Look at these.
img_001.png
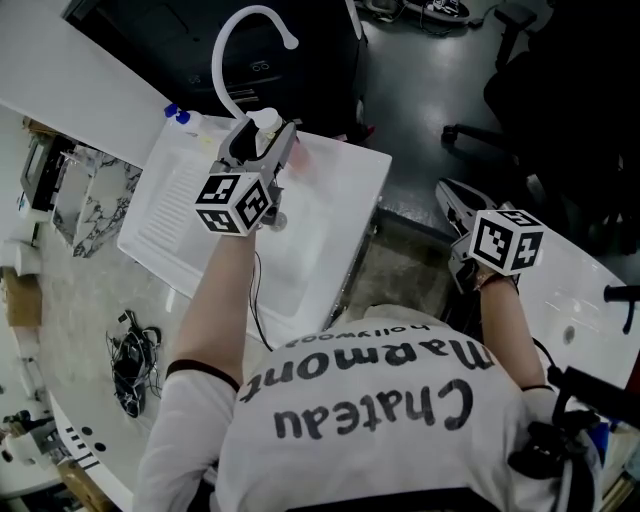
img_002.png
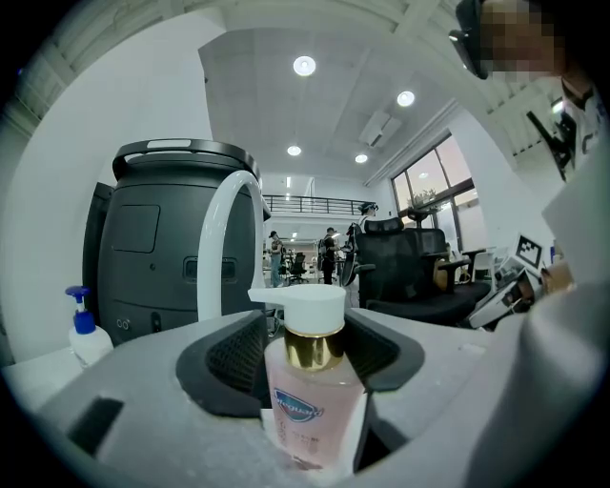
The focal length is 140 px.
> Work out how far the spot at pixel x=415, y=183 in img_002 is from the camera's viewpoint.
approximately 4.90 m
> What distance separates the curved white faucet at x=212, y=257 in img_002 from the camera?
approximately 0.08 m
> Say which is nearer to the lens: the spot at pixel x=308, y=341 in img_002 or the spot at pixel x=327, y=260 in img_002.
the spot at pixel x=308, y=341 in img_002
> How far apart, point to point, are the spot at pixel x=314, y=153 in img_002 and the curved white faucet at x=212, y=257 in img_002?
approximately 6.48 m
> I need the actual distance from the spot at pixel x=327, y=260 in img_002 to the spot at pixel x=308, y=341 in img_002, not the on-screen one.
approximately 3.79 m
